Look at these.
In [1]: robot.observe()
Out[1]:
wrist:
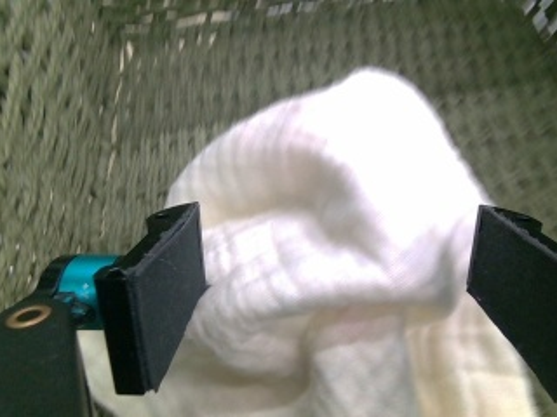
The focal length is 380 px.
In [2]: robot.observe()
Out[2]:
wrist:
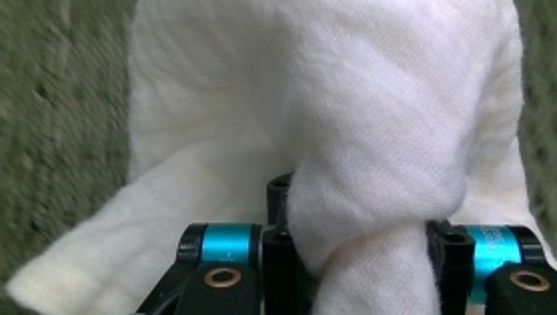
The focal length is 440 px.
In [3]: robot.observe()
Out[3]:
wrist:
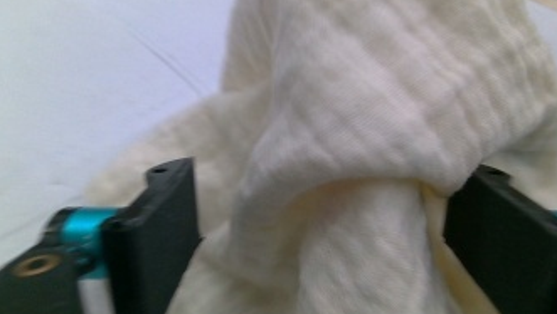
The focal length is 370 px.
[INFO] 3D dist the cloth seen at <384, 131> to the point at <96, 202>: 11.1 centimeters.
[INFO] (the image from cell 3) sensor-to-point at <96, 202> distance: 13.4 centimeters.
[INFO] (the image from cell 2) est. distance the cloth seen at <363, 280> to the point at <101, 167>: 12.2 centimeters.
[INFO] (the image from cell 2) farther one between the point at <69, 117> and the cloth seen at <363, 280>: The point at <69, 117>.
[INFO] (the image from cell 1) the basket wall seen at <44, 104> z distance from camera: 15.2 centimeters.
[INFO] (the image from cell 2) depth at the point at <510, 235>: 8.0 centimeters.
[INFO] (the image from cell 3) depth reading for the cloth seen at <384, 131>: 6.8 centimeters.
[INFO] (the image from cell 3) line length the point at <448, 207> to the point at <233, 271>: 6.2 centimeters.
